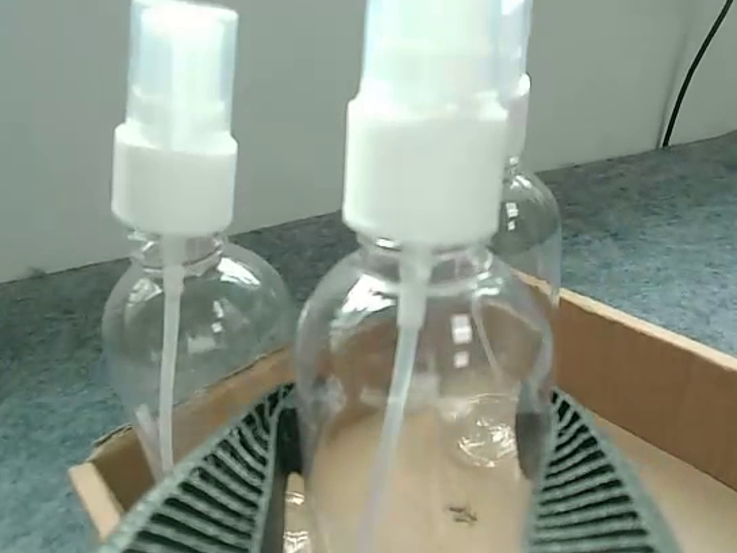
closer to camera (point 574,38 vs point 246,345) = point 246,345
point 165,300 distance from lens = 13.1 centimetres
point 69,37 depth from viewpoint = 30.8 centimetres
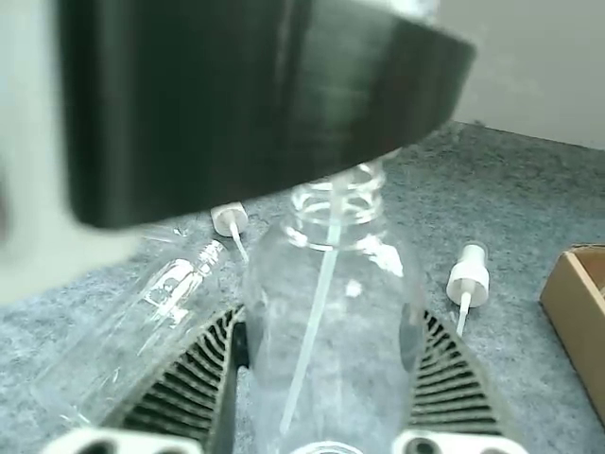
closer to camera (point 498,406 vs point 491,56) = point 498,406
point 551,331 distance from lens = 24.6 centimetres
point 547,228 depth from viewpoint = 31.4 centimetres
